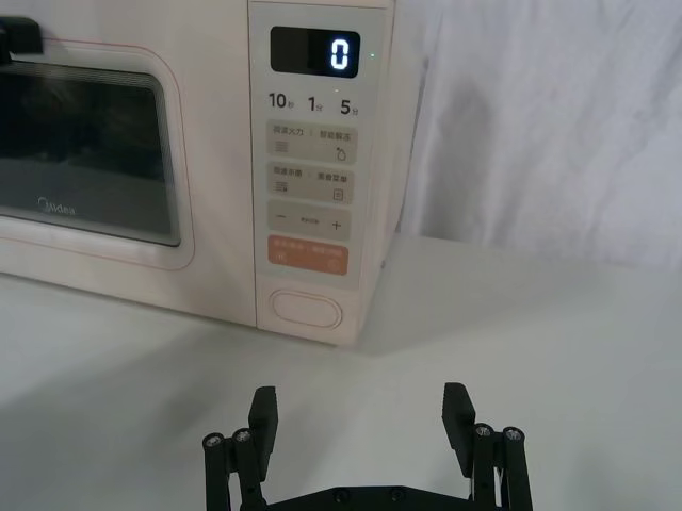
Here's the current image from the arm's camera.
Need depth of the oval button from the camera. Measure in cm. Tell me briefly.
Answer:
32.0 centimeters from the camera.
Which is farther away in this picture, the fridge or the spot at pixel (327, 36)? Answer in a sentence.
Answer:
I don't see a fridge.
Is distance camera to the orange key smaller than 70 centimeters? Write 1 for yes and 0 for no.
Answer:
1
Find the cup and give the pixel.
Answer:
I'd need a view that shows the cup, and this one doesn't.
